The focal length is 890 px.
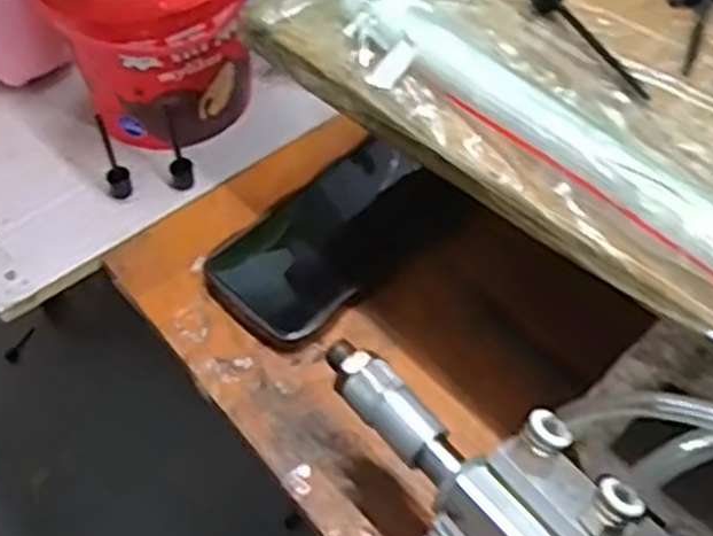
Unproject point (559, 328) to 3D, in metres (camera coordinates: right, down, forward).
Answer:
(0.097, 0.029, 0.440)

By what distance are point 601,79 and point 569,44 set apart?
0.093ft

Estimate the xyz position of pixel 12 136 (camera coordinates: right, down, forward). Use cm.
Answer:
(-23.1, -8.8, 58.1)

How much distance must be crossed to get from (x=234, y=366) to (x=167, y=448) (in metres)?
0.810

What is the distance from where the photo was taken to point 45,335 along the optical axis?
1.316 meters

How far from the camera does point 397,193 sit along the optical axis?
64.4cm

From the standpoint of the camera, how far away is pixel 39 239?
1.734 ft

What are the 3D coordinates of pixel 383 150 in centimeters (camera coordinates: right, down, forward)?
(2.2, -9.5, 72.1)

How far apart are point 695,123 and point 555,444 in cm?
14.5

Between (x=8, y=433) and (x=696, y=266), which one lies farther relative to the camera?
(x=8, y=433)

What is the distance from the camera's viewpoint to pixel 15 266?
20.03 inches

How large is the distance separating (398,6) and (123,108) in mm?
218

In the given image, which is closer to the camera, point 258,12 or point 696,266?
point 696,266

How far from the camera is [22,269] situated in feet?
1.668

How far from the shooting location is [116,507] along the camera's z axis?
1.204m

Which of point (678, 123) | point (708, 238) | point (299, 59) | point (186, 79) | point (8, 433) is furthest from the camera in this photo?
point (8, 433)

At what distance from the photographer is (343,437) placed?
436mm

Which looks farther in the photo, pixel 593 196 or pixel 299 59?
pixel 299 59

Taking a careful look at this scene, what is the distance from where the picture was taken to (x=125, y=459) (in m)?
1.227

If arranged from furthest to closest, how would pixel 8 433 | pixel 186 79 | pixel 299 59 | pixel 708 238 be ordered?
pixel 8 433 → pixel 186 79 → pixel 299 59 → pixel 708 238

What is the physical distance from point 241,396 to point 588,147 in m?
0.215

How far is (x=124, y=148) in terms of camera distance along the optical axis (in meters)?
0.553

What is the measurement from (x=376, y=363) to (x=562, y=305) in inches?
4.57
